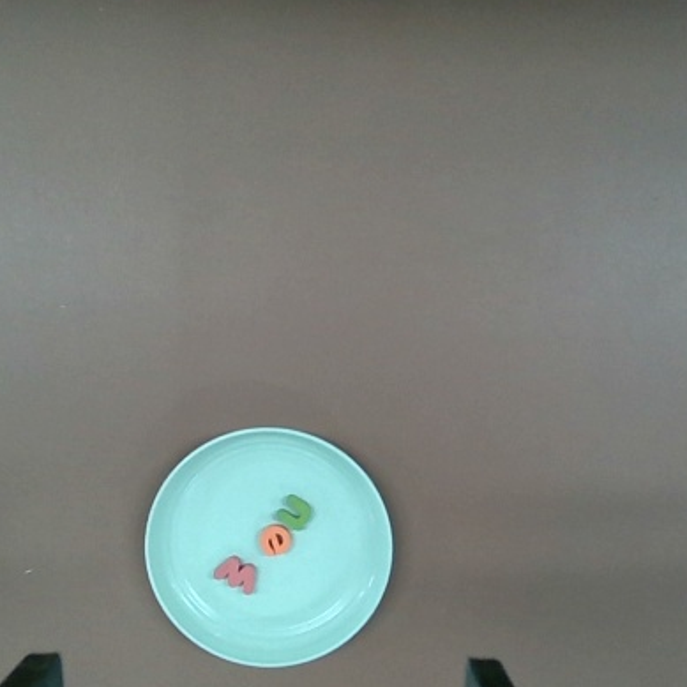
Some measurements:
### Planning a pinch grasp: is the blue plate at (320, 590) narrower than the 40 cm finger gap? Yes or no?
Yes

